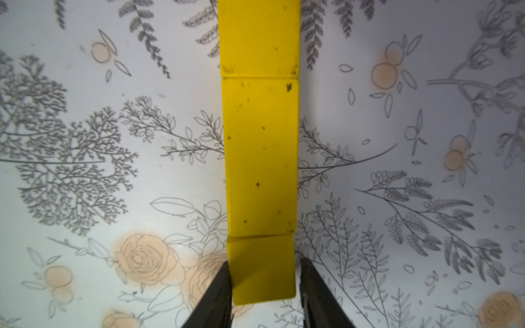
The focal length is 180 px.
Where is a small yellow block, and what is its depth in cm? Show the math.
Location: (261, 258)
Edge pixels: (260, 237), (263, 301)
Span in the image = sqrt((263 - 260)^2 + (301 - 237)^2) = 64 px
Physical span: about 3.0 cm
Depth = focal length * physical span / span in the image = 180 * 3.0 / 64 = 8.4 cm
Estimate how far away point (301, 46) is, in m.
0.084
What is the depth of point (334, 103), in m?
0.089
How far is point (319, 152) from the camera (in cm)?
9.3
